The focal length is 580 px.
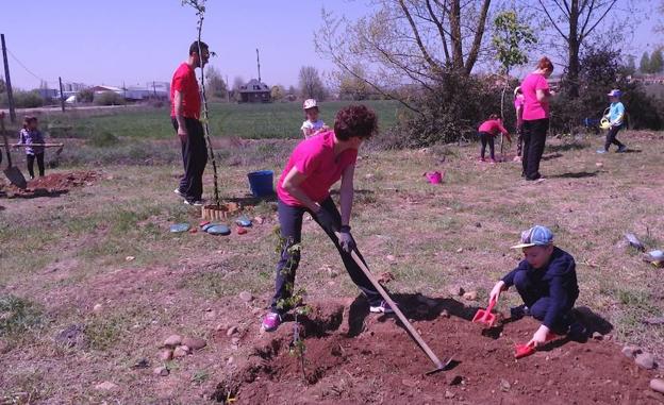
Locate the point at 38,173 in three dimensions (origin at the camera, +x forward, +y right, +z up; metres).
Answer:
(11.15, -5.64, 0.55)

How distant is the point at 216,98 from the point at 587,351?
7811cm

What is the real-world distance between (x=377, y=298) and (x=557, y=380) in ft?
3.93

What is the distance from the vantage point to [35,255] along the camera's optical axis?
5.60m

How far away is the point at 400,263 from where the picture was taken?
483 cm

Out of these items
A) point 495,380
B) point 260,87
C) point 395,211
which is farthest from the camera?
point 260,87

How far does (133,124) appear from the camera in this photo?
34.1 meters

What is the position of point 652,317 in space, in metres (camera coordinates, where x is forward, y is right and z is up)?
(3.62, 2.00, -0.72)

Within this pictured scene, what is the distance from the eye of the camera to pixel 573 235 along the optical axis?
17.9ft

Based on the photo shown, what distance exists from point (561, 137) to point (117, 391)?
12.4 m

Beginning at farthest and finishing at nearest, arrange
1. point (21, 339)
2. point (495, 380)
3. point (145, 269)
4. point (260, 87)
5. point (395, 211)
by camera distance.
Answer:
point (260, 87)
point (395, 211)
point (145, 269)
point (21, 339)
point (495, 380)

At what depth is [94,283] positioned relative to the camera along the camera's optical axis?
4.71m

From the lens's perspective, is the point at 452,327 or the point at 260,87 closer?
the point at 452,327

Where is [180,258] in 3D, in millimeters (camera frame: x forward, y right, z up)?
(5270, -1378, -512)

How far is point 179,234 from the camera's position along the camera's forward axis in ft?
19.7

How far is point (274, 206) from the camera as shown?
6.83 meters

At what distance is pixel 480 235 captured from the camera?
5.57m

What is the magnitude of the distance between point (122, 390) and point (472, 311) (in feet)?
7.16

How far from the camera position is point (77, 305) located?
4.26 meters

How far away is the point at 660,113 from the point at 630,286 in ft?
46.9

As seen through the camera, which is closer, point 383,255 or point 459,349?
point 459,349

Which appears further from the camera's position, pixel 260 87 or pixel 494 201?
pixel 260 87

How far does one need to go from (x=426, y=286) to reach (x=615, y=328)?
129cm
